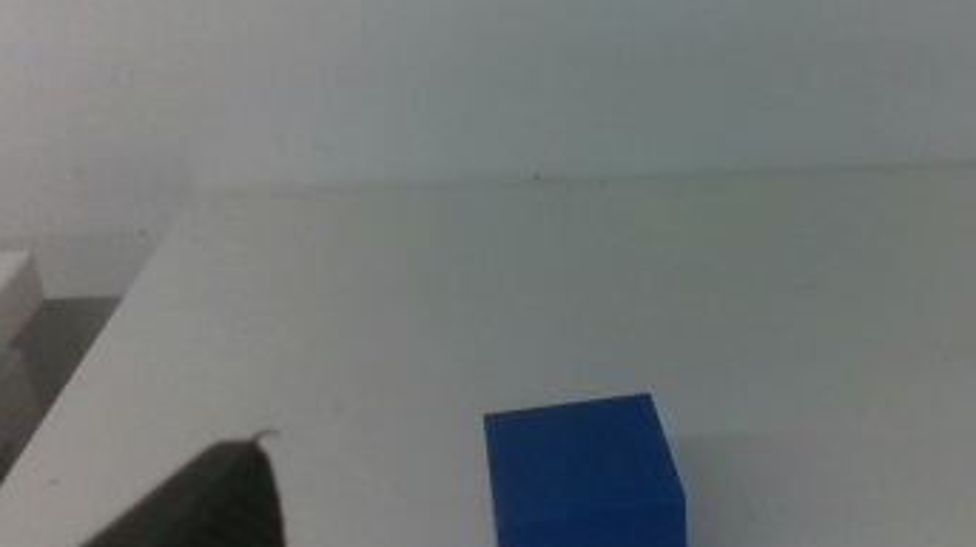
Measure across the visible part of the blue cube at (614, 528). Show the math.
Physical size ≈ 4.9 cm
Edges: (495, 541), (685, 521)
Size in the image = √((685 − 495)² + (541 − 521)²) = 191 px
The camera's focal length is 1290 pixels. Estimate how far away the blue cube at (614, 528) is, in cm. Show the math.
Distance = focal length × physical size ÷ size in the image = 1290 × 4.9 ÷ 191 = 33.1 cm
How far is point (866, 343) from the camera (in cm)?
49.6
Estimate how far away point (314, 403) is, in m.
0.467
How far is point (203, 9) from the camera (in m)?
0.592
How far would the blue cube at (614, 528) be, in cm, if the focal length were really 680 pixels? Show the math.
Distance = focal length × physical size ÷ size in the image = 680 × 4.9 ÷ 191 = 17.4 cm
